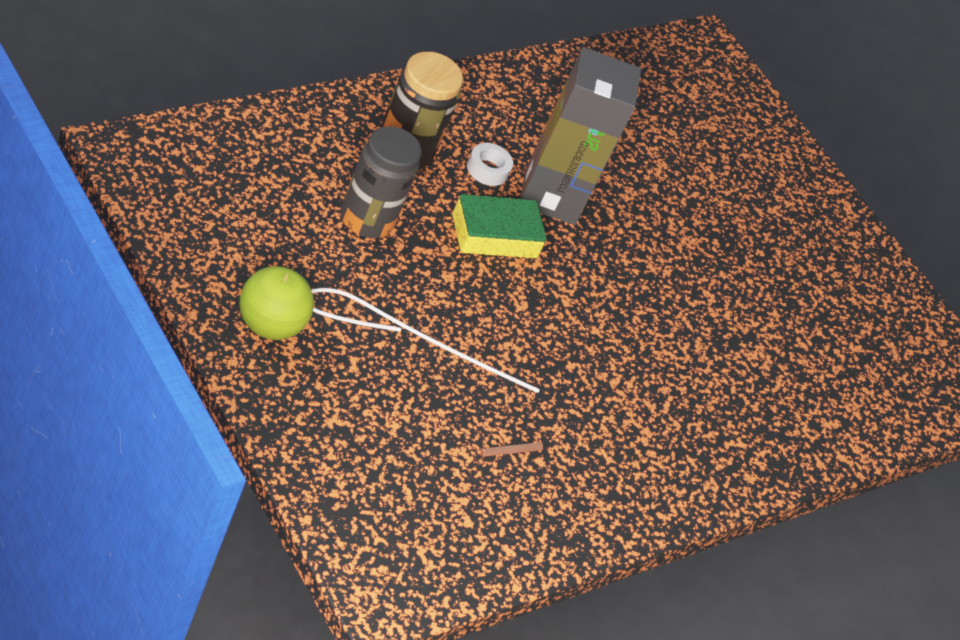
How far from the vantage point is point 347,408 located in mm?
2156

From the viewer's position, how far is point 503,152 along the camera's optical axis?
2.459m

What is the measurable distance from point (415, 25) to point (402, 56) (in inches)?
3.55

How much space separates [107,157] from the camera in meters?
2.281

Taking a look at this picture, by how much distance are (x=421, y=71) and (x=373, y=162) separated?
14.9 centimetres

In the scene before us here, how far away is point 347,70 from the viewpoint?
3437 mm

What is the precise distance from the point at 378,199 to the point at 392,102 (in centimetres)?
15.3

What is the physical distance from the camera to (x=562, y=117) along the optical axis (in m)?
2.329

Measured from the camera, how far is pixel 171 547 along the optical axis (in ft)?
5.349

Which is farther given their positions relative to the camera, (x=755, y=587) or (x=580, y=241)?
(x=755, y=587)

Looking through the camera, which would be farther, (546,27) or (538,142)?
(546,27)

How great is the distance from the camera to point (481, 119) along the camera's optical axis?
2.514 meters

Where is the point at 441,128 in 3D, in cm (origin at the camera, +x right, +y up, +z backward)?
(-4.4, 22.0, -237.5)

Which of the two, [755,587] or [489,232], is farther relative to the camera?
[755,587]

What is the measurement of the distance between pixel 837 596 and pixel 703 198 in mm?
774

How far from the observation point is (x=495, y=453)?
217.2 centimetres

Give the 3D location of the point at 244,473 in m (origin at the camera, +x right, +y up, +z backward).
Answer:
(-0.238, -0.155, -2.093)

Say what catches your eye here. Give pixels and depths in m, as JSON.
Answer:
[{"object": "box", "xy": [580, 134], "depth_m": 2.343}]
